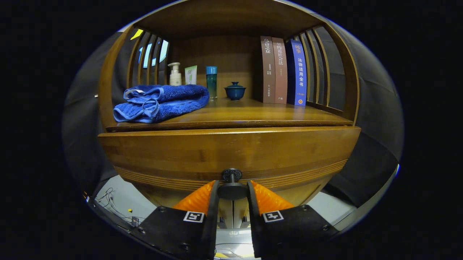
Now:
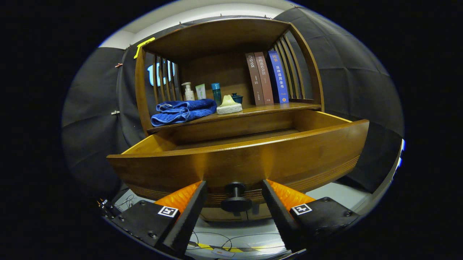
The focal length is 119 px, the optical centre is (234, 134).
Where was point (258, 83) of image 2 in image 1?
[271, 74]
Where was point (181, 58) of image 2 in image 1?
[175, 36]
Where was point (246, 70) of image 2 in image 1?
[257, 56]
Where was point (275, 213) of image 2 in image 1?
on the gripper
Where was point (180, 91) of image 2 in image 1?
[166, 74]
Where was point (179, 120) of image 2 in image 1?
[144, 117]
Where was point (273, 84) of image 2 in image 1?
[290, 79]
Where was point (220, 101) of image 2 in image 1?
[214, 90]
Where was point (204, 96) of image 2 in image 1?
[194, 81]
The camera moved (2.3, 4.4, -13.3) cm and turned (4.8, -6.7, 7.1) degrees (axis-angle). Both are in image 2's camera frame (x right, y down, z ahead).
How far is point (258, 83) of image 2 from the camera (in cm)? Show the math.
Match in image 1: (271, 74)
Lens distortion: too large to triangulate
Depth ≈ 42.3 cm
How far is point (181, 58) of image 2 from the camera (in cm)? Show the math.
Match in image 1: (175, 36)
Lens distortion: too large to triangulate
Depth ≈ 46.4 cm
